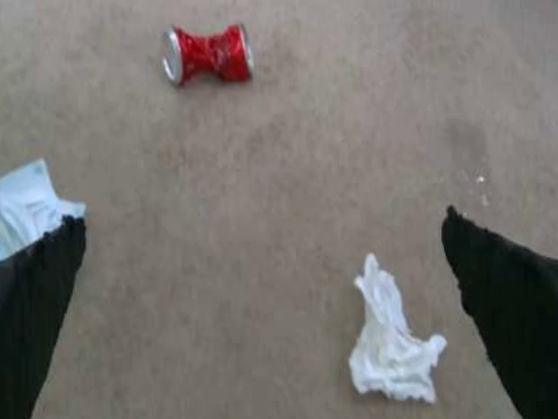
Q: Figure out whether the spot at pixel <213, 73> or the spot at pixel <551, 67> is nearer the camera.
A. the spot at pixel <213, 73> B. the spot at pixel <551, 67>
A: A. the spot at pixel <213, 73>
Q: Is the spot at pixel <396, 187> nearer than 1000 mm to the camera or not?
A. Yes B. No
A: A. Yes
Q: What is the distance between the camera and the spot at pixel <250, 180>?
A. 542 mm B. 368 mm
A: A. 542 mm
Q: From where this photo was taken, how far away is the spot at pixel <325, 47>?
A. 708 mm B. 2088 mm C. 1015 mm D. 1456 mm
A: A. 708 mm
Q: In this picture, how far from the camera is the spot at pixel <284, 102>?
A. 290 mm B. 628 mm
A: B. 628 mm
